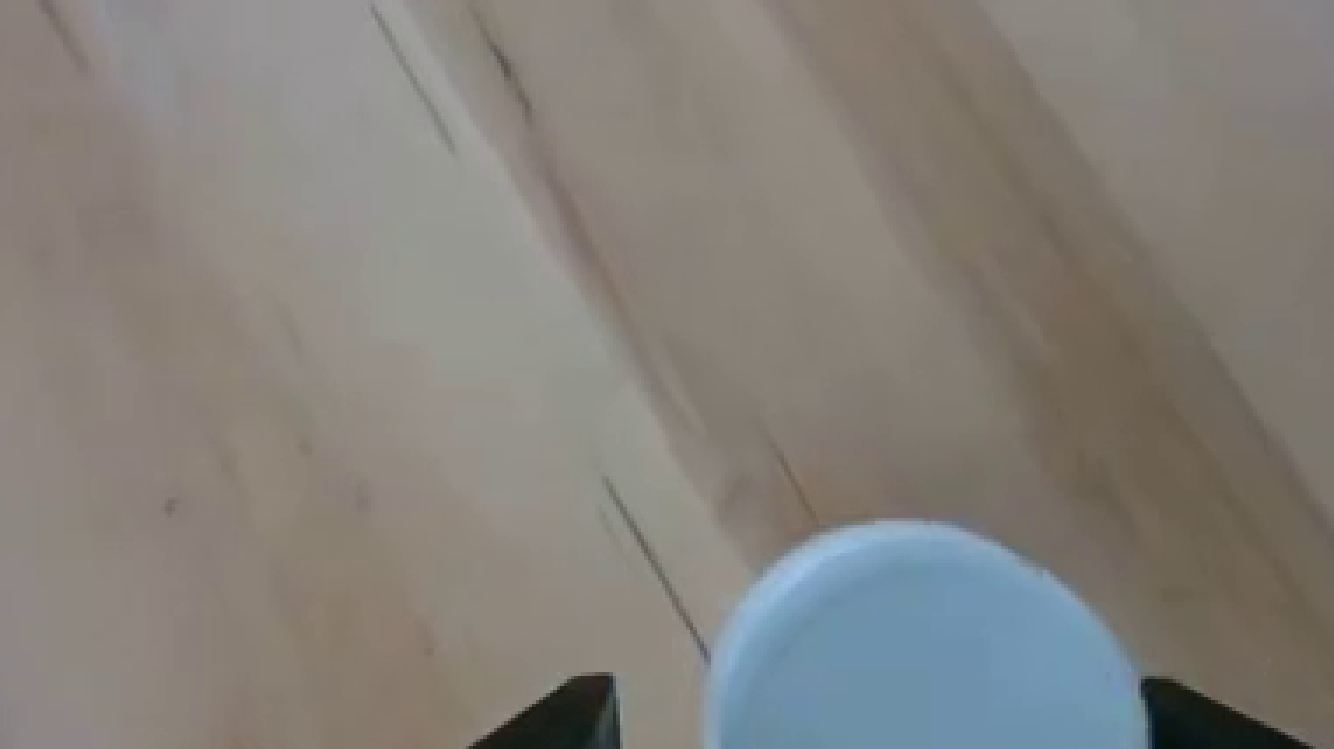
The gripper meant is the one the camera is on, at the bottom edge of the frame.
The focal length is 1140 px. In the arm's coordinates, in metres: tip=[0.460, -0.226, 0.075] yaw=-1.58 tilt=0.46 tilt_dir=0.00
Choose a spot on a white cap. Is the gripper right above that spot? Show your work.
White cap: at (929, 733)
Where the gripper would land: (878, 728)
Error right in the picture ≈ 0.004 m
Error up in the picture ≈ 0.000 m
Picture right, in the arm's axes = (cos(yaw), sin(yaw)) = (cos(-1.58), sin(-1.58)) = (-0.009, -1.000)
Picture up, in the arm's axes = (-sin(yaw), cos(yaw)) = (1.000, -0.009)
Move = error right × picture right + error up × picture up = 0.004 × (-0.009, -1.000) + 0.000 × (1.000, -0.009) = (0.000, -0.004) m
Target = tip + move = (0.460, -0.226) + (0.000, -0.004) = (0.460, -0.230) m
Length of the move = √(0.000² + (-0.004)²) = 0.004 m
Lined up (within 0.02 m)? 0.004 < 0.02, so yes
